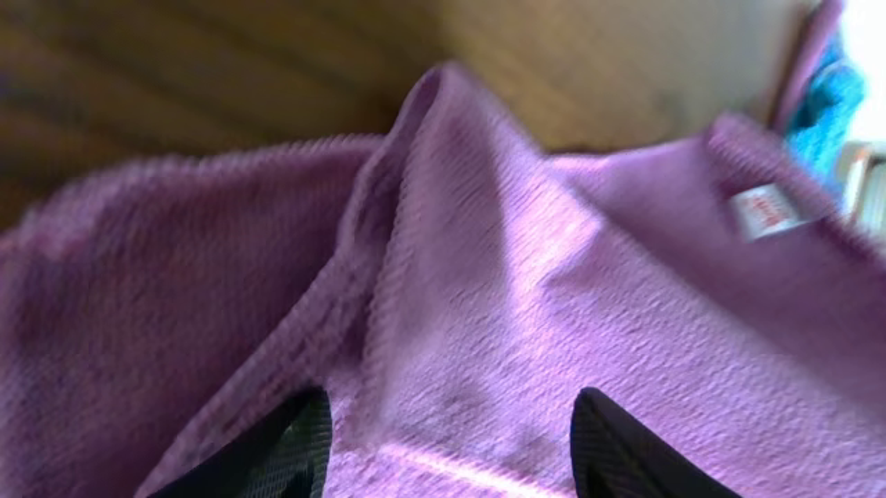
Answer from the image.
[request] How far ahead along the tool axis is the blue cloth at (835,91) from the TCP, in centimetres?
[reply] around 31.0 centimetres
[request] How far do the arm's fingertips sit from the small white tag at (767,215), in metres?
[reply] around 0.164 metres
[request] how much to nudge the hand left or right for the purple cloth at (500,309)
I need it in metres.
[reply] right 0.016 metres
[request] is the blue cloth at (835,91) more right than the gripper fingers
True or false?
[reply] true
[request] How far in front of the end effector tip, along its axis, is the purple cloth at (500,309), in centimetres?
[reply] around 3.6 centimetres
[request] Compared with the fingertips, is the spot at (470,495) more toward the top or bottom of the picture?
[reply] bottom
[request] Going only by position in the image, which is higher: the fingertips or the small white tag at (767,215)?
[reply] the small white tag at (767,215)
